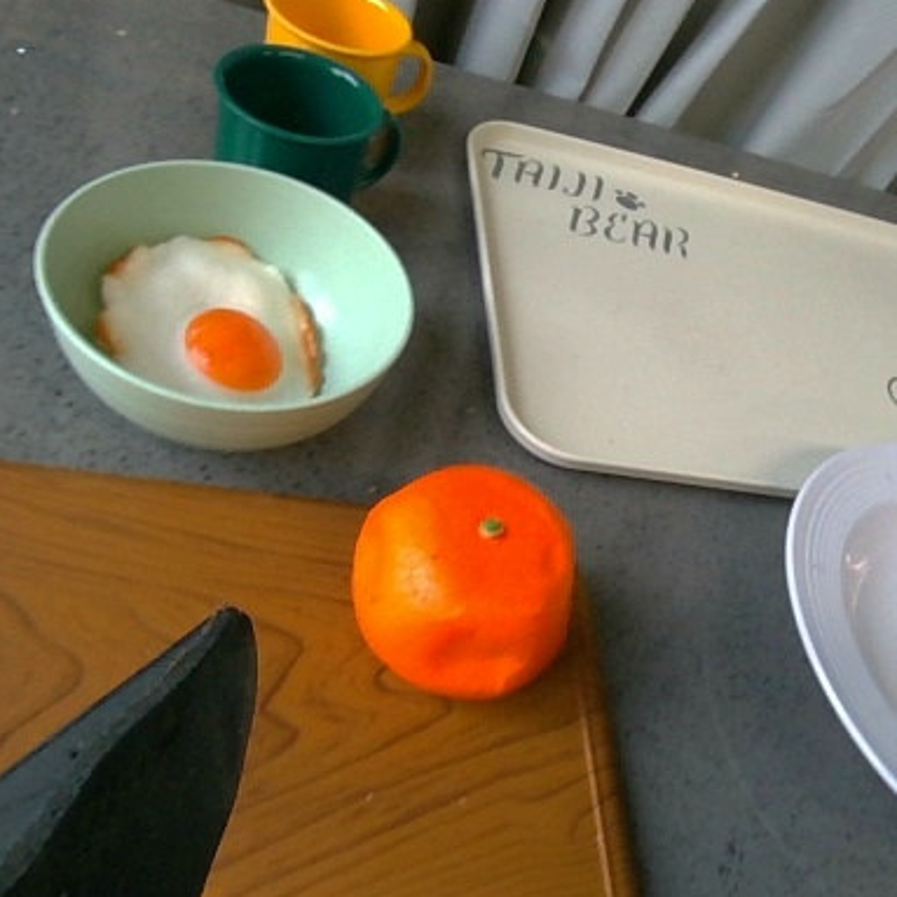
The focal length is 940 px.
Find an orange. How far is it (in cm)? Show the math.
Pixel: (464, 560)
Edges: (449, 694), (476, 464)
Apparent size = √((476 - 449)² + (694 - 464)²) = 232 px
True size ≈ 7.2 cm
Depth = focal length · true size / apparent size = 940 · 7.2 / 232 = 29.2 cm
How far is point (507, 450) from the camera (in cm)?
40.7
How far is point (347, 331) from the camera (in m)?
0.385
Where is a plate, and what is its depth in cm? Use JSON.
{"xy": [706, 329], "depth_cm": 51.6}
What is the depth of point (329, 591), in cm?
31.7
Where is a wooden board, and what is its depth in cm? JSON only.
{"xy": [425, 844], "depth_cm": 27.6}
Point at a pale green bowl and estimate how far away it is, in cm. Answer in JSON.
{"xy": [298, 228], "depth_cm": 39.1}
